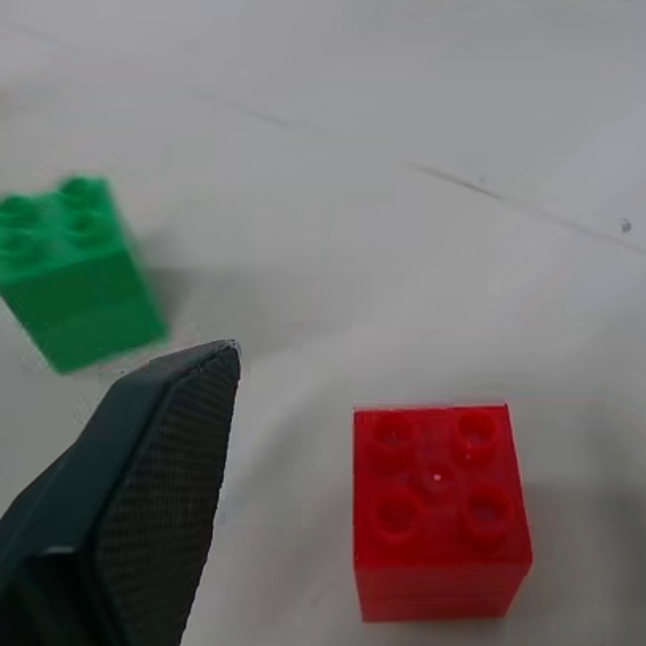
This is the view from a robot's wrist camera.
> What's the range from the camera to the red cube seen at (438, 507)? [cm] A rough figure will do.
That's 11 cm.
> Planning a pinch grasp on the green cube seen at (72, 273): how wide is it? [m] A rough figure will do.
Looks like 0.03 m.
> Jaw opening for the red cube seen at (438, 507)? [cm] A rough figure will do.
Maybe 3 cm.
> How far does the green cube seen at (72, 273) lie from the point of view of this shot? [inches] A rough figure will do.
6 in or so.
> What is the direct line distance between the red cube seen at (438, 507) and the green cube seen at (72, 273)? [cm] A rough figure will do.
The distance is about 11 cm.
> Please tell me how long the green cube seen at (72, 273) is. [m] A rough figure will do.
It comes to about 0.05 m.
